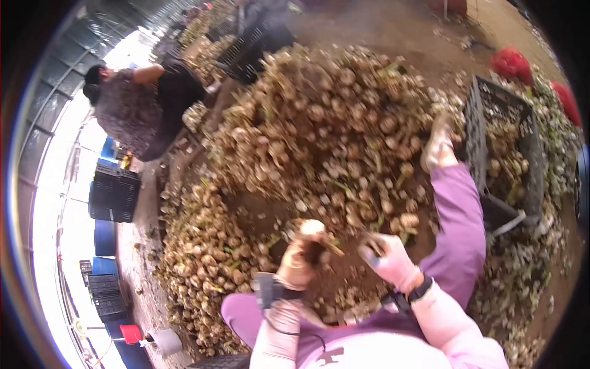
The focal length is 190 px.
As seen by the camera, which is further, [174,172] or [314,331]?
[174,172]

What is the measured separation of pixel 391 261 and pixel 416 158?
17.35 inches

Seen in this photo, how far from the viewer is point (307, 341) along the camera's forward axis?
343 millimetres

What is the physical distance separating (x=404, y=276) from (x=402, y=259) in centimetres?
3.1

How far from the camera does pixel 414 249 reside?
539 mm

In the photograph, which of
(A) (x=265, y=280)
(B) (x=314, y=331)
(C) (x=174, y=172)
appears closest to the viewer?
(A) (x=265, y=280)

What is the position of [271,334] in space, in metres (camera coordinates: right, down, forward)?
(-0.059, 0.282, 0.292)

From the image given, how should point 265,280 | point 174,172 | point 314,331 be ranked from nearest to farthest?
point 265,280, point 314,331, point 174,172

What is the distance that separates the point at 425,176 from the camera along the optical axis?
55.6cm

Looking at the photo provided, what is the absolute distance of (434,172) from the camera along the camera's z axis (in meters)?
0.462

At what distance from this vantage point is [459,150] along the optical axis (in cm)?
52.9

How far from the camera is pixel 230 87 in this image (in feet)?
3.404

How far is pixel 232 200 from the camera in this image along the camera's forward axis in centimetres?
86.3

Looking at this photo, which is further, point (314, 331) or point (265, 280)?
point (314, 331)

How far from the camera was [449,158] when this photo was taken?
0.435 meters

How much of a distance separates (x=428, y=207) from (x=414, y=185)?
0.299 ft

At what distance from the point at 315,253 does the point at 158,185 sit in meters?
1.381

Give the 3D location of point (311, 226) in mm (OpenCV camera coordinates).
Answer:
(18, 61, 341)

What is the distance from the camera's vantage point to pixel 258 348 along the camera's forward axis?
28.0 cm

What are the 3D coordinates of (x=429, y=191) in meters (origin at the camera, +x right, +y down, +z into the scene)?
(0.441, -0.003, 0.540)

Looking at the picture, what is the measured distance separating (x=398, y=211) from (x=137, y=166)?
195.9 cm

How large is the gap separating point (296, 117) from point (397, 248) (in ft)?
1.573
